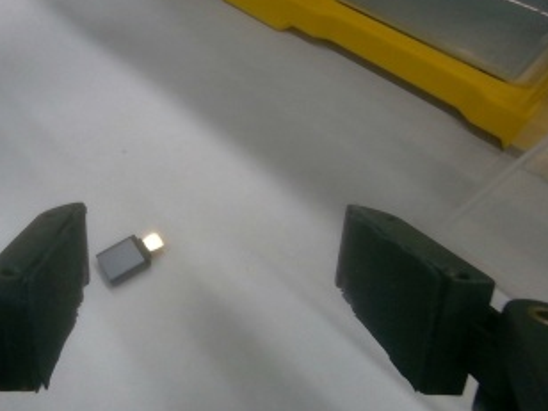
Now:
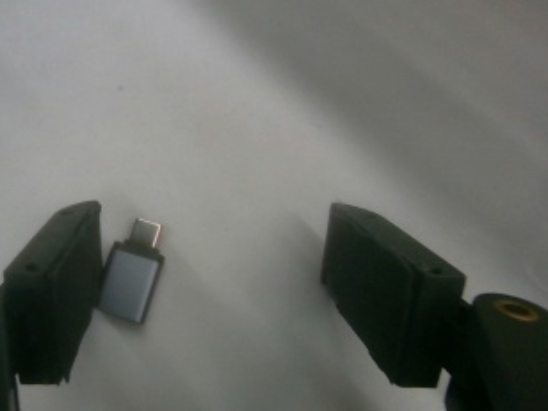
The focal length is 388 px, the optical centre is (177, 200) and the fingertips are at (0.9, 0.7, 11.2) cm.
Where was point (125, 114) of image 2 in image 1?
[127, 168]
